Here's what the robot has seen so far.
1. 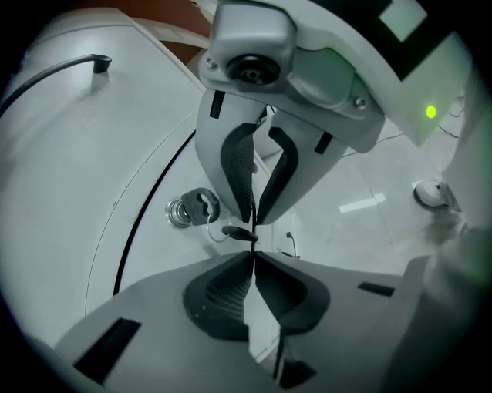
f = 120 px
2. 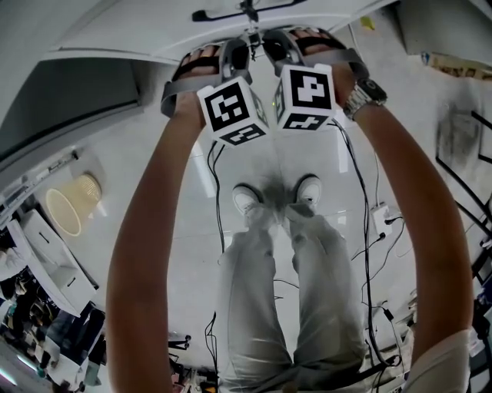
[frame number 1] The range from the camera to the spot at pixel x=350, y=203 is 33.7 cm.
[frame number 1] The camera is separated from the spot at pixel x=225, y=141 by 9.5 cm.
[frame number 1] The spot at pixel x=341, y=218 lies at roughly 34.0 cm from the camera.
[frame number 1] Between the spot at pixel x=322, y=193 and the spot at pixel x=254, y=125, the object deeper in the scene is the spot at pixel x=322, y=193.
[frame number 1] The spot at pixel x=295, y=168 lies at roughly 9.1 cm from the camera.
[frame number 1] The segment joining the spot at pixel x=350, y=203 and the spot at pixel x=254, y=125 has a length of 45.9 cm.
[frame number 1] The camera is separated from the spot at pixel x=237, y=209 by 13.1 cm.
